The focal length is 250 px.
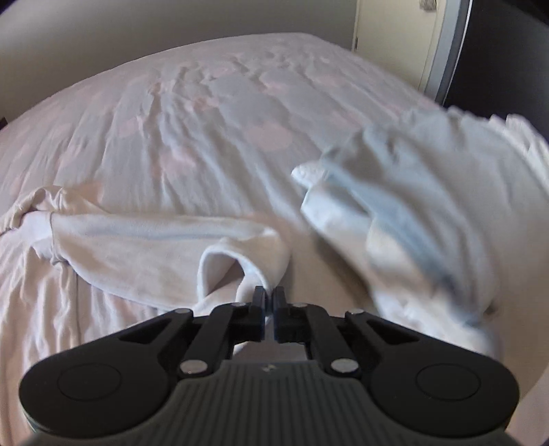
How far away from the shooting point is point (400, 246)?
16.7cm

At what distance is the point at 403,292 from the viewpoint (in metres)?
0.17

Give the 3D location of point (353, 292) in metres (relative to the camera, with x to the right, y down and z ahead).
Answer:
(0.082, 0.061, 0.237)

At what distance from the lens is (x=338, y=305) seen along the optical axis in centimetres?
23.1

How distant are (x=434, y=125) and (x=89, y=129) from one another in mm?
637

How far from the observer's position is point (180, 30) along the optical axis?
1242mm

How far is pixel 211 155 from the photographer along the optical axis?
13.96 inches

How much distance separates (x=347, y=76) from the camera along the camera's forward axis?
559 millimetres

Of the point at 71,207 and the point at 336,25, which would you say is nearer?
the point at 71,207

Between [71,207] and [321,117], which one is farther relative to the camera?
[321,117]

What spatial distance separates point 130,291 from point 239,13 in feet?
6.16

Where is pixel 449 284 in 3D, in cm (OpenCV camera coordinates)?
(11.6, 3.5, 13.4)

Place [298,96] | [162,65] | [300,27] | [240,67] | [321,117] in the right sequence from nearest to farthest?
[321,117]
[298,96]
[240,67]
[162,65]
[300,27]

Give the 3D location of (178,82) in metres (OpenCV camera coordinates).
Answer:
(-0.230, -0.373, 0.537)

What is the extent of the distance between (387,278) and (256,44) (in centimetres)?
91.8

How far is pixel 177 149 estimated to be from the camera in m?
0.37

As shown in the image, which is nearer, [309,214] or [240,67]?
[309,214]

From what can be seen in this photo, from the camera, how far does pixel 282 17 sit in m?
1.39

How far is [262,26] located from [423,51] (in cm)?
113.0

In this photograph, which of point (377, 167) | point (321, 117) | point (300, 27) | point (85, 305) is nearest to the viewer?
point (377, 167)

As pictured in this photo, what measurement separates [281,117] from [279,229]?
239 millimetres

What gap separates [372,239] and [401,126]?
15.0 centimetres

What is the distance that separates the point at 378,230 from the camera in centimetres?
18.0
